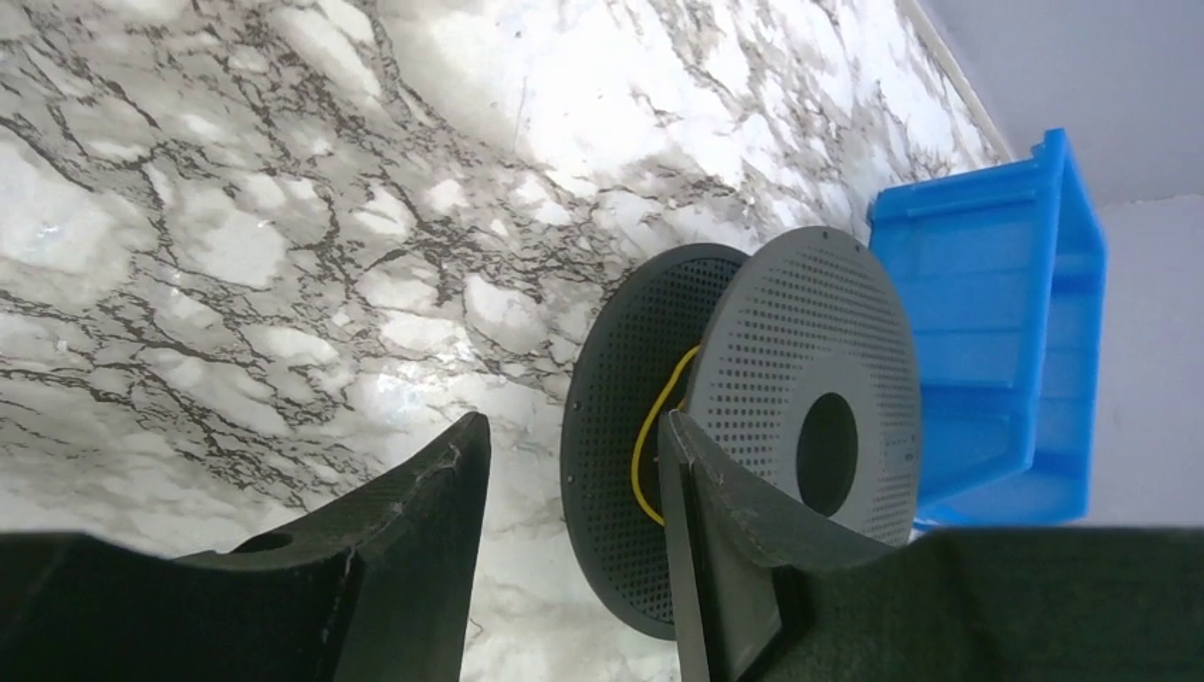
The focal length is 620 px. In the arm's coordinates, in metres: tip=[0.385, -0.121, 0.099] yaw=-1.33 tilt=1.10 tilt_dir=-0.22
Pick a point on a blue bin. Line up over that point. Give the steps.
Blue bin: pixel (988, 235)
Spot straight below the gripper: (422, 412)
Offset right in the image ≈ 0.319 m
Offset up in the image ≈ 0.099 m
Image right, in the arm's axes = (cos(yaw), sin(yaw)) = (cos(-1.33), sin(-1.33)) = (0.238, -0.971)
Image up, in the arm's axes = (-sin(yaw), cos(yaw)) = (0.971, 0.238)
Move = offset right × image right + offset up × image up = 0.319 × (0.238, -0.971) + 0.099 × (0.971, 0.238) = (0.172, -0.286) m
Target = tip + move = (0.385, -0.121) + (0.172, -0.286) = (0.557, -0.407) m
Length of the move = √(0.172² + (-0.286)²) = 0.334 m
Lined up before the move (within 0.02 m)? 0.334 ≥ 0.02, so no
